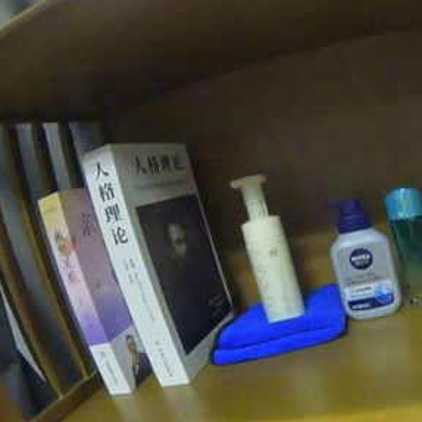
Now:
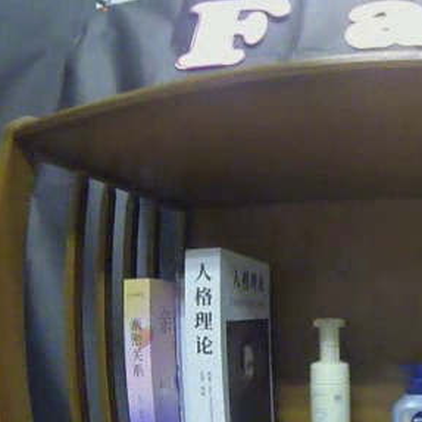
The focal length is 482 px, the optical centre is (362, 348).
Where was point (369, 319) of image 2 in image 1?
[299, 171]
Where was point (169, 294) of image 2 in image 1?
[84, 200]
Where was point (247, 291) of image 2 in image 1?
[159, 174]
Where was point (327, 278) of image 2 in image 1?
[250, 142]
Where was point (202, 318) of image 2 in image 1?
[111, 211]
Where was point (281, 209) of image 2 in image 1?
[185, 90]
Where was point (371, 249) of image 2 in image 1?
[281, 104]
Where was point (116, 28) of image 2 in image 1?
out of view
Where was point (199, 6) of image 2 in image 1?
out of view
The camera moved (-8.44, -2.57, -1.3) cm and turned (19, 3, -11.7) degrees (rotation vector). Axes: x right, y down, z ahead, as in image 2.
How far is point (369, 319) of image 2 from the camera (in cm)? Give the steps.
Match in image 1: (299, 171)
Lens distortion: too large to triangulate
Estimated depth: about 60.0 cm
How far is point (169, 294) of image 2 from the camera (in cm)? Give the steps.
Match in image 1: (84, 200)
Lens distortion: too large to triangulate
Estimated depth: about 44.6 cm
